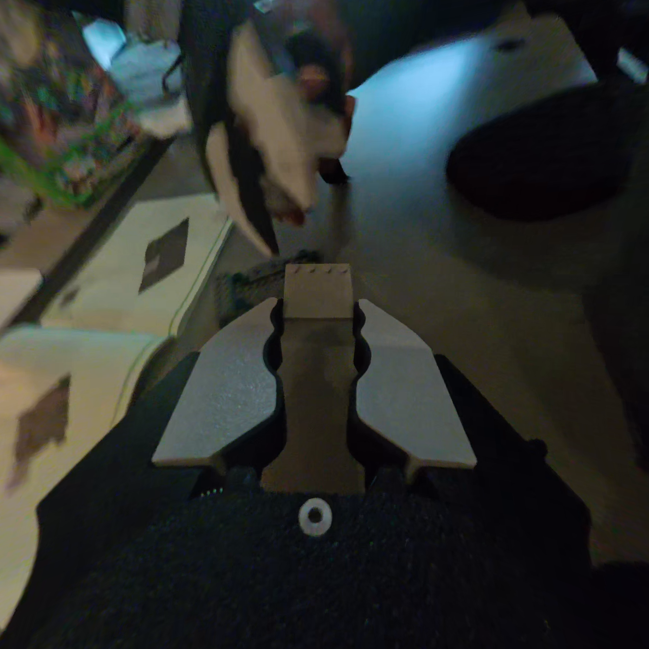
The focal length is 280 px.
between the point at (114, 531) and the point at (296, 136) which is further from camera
The point at (296, 136).
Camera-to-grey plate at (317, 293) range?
13.2 centimeters.
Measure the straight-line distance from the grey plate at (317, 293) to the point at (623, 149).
26.6 centimeters.
